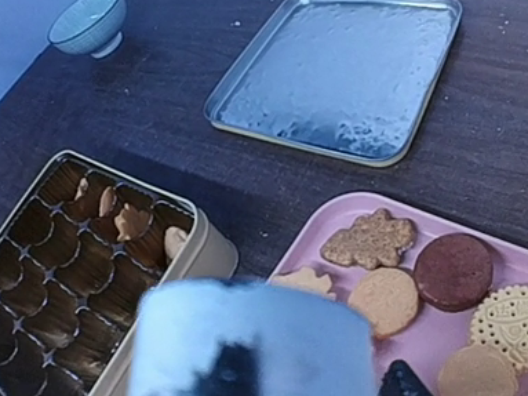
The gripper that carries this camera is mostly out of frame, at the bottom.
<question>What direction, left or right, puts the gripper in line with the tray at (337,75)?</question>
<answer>I'd say right.</answer>
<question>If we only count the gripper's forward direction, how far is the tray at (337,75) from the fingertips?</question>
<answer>Still 0.312 m.</answer>
